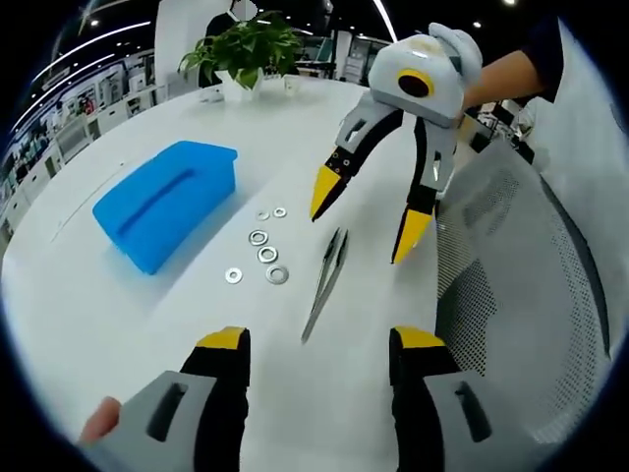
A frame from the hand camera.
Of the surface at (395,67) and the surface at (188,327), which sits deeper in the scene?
the surface at (188,327)
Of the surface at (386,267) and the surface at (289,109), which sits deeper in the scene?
the surface at (289,109)
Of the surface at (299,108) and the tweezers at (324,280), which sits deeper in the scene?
the surface at (299,108)
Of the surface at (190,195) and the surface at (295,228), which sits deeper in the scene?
the surface at (295,228)
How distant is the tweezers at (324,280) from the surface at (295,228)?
I'd say 6.7 cm.
